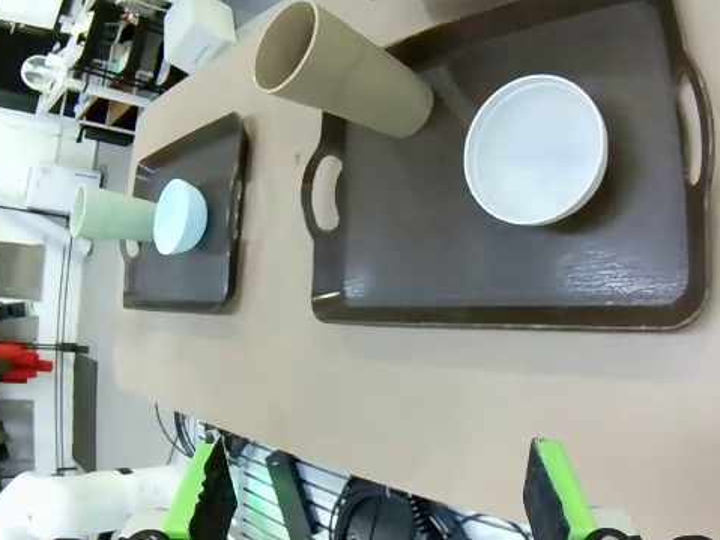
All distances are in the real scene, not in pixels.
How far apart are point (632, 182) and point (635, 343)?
121 millimetres

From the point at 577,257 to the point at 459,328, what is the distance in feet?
0.438

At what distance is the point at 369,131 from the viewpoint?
0.616m

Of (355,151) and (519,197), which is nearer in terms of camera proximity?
(519,197)

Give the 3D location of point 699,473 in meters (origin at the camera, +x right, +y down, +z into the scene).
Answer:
(0.243, 0.140, 0.318)

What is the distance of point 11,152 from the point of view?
11.371 ft

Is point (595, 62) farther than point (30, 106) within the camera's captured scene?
No

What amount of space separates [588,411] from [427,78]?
36.1cm

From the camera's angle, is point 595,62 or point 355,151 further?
point 355,151

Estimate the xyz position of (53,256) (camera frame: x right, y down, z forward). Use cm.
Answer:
(-232.2, -13.1, 371.8)

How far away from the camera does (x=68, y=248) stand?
380.2 centimetres

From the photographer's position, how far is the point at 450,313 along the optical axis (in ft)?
1.641

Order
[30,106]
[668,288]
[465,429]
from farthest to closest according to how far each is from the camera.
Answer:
[30,106] → [465,429] → [668,288]

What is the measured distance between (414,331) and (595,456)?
0.221 m

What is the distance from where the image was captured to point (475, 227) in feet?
1.632

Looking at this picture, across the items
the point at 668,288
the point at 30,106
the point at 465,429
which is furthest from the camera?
the point at 30,106

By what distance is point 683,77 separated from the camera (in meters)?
0.347

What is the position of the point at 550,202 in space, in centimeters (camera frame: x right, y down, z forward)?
(14.9, -5.4, 40.9)

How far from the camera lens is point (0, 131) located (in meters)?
3.406

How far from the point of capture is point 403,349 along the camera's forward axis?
1.814 feet

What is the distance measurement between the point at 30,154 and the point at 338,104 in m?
4.017

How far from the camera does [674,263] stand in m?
0.350

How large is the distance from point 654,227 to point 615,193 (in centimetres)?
4.2
